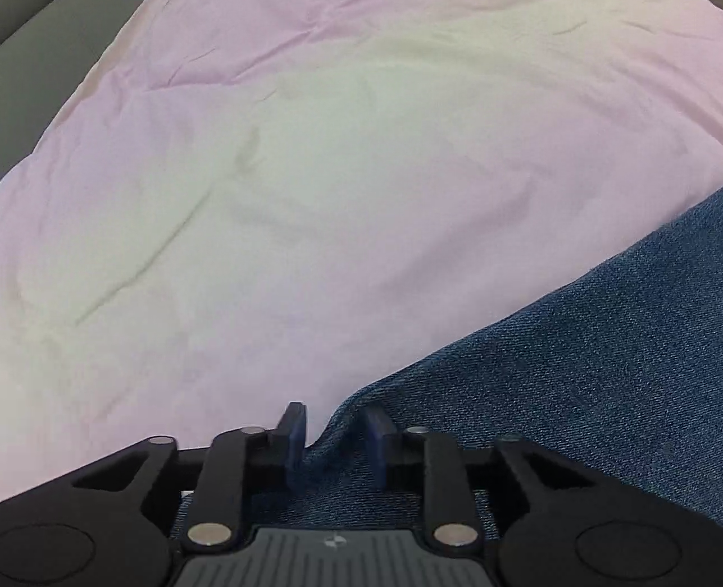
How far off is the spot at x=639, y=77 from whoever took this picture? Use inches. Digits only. 10.1
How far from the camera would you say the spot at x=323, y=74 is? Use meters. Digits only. 0.356
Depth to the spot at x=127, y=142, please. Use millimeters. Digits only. 405
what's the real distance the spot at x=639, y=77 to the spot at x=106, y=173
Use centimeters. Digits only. 52.8
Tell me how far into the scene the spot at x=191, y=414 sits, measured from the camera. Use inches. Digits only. 7.7
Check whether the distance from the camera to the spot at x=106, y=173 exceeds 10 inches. yes
